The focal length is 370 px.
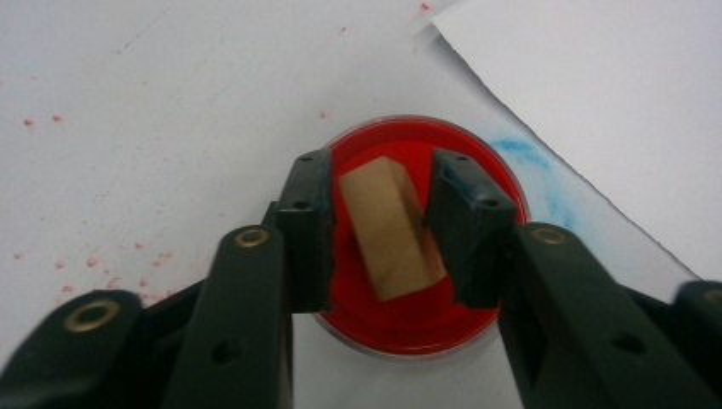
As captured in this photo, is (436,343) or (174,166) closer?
(436,343)

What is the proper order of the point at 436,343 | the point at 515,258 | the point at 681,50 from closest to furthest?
the point at 515,258
the point at 436,343
the point at 681,50

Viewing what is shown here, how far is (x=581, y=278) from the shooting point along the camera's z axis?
6.2cm

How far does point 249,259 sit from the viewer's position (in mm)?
68

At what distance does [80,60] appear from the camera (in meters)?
0.152

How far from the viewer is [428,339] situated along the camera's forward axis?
0.111 m

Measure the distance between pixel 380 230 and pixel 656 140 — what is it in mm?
109

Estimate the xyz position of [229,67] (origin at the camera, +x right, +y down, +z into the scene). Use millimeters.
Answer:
(-52, -54, 147)

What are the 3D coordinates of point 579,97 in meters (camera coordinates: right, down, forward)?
(0.081, -0.039, 0.134)

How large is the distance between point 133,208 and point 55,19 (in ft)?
0.306

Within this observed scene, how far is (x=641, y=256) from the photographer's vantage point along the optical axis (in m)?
0.124

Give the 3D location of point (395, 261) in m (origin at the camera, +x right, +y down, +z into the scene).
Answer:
(0.010, 0.016, 0.100)

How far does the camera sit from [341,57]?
0.473 feet

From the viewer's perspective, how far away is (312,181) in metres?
0.088

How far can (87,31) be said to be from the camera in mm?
154

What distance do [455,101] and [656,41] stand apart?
7.8cm

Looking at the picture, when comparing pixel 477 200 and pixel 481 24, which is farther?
pixel 481 24

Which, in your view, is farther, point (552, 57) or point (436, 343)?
point (552, 57)

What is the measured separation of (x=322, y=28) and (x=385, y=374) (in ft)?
0.431

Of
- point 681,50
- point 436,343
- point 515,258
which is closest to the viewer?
point 515,258

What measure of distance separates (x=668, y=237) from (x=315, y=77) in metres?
0.138

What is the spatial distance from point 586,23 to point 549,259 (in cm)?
11.9

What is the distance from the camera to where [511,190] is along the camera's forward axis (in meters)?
0.117
